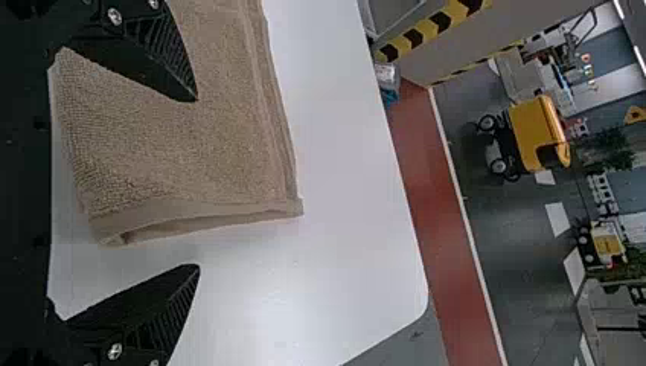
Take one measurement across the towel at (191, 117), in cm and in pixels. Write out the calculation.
Physical size ≈ 17.2 cm
Endpoints: (64, 144), (281, 99)
Apparent size = sqrt((281 - 64)^2 + (144 - 99)^2) = 222 px
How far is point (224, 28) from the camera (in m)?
0.290
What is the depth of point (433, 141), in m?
2.754
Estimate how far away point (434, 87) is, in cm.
317.4
